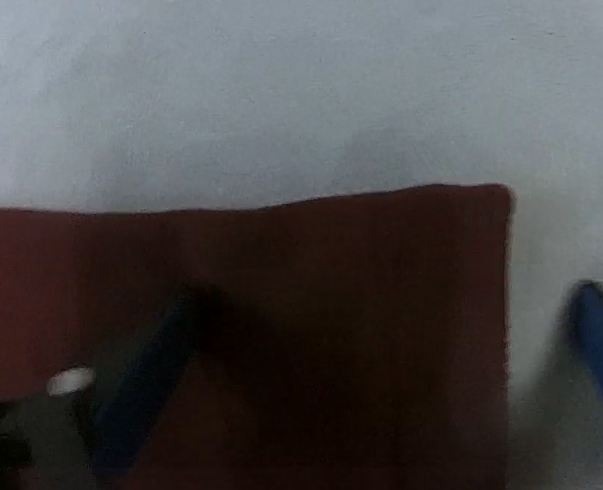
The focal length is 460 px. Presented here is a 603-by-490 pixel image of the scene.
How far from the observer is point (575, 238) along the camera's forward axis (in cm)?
10.6

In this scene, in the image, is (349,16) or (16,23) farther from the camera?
(16,23)

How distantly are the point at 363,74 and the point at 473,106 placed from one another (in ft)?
0.113

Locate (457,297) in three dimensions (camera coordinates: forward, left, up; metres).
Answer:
(0.113, -0.039, -0.014)

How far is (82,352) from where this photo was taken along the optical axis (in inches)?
5.79

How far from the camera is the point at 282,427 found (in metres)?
0.122

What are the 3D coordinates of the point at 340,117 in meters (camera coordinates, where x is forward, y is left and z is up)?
(0.131, -0.011, 0.037)

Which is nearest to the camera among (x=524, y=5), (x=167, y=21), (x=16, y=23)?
(x=524, y=5)

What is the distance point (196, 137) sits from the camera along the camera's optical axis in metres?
0.146

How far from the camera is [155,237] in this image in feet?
0.459

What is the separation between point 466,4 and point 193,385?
14.4 cm

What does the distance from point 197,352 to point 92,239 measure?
0.056 meters

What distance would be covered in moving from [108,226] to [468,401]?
122mm

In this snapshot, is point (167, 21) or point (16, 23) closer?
point (167, 21)

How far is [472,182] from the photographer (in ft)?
0.380

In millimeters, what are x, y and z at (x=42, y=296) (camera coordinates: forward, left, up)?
(155, 100, -23)

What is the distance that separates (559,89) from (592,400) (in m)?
0.089

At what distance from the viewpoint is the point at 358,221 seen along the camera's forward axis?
0.399 feet

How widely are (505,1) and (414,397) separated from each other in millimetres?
120

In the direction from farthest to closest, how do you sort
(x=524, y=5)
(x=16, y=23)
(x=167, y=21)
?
1. (x=16, y=23)
2. (x=167, y=21)
3. (x=524, y=5)

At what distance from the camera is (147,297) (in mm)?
140

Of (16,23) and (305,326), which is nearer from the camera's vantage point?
(305,326)

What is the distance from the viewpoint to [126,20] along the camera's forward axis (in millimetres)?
168
